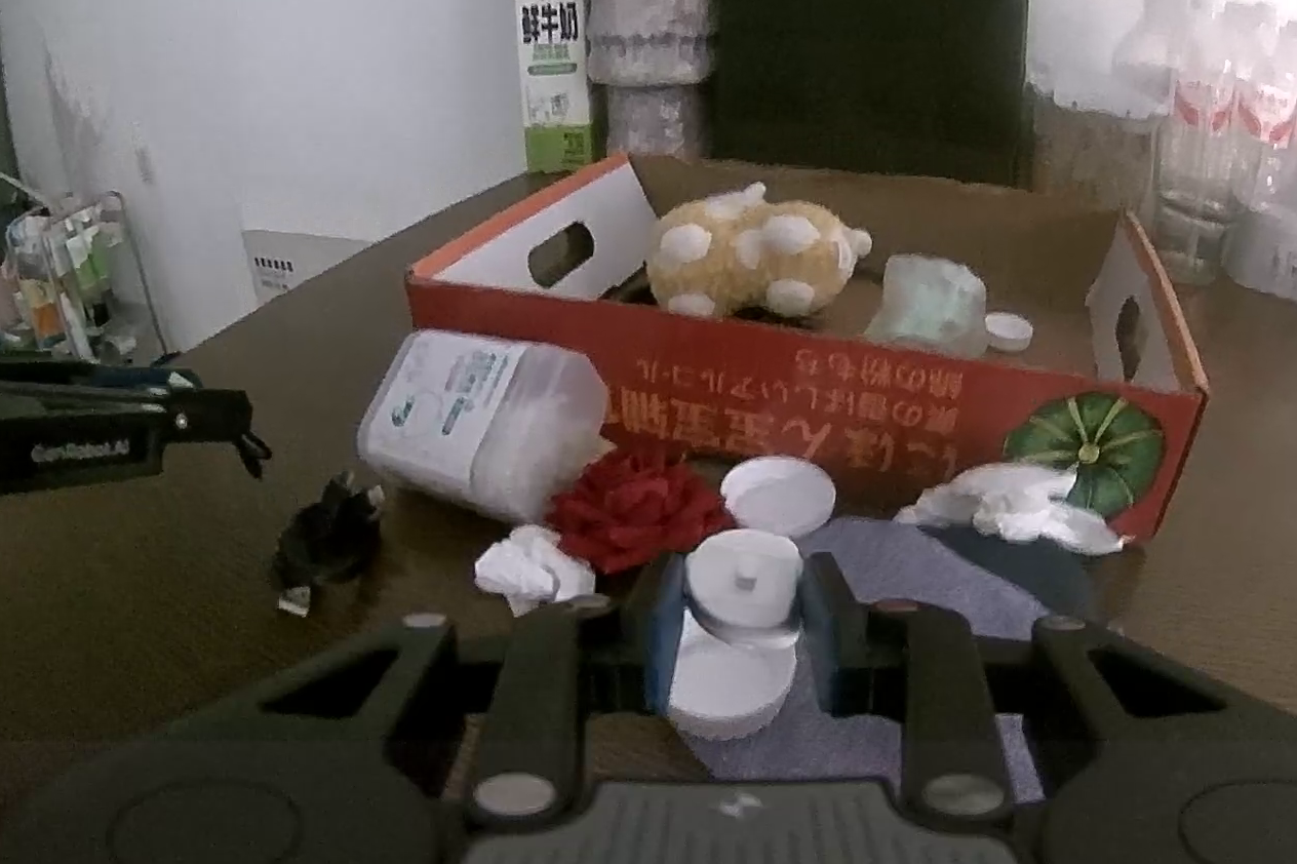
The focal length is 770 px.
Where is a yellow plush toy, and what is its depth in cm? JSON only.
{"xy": [752, 254], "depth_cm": 35.8}
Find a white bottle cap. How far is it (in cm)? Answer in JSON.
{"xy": [744, 578], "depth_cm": 14.4}
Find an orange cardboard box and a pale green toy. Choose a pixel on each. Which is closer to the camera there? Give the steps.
Orange cardboard box: pixel (947, 408), depth ≈ 26.1 cm
Pale green toy: pixel (932, 296), depth ≈ 34.1 cm
Comparison: 26.1 < 34.1
Closer: orange cardboard box
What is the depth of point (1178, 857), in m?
0.043
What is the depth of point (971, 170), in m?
0.577
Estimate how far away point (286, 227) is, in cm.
111.4
